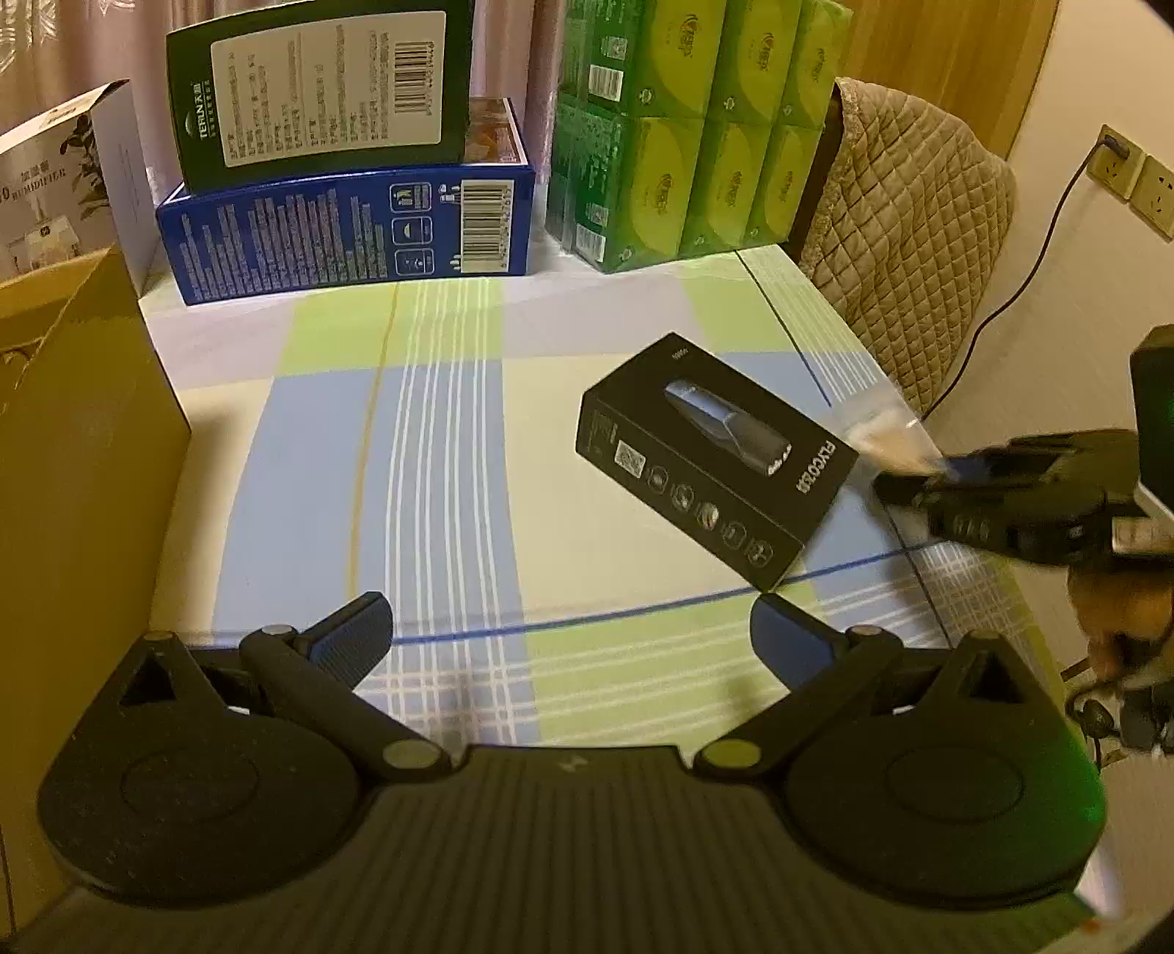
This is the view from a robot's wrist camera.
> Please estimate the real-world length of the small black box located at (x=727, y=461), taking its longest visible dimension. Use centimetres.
12.4
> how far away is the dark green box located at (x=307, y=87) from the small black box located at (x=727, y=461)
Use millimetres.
330
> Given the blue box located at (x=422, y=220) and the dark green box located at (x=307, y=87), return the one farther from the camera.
blue box
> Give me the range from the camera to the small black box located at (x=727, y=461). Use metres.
0.243
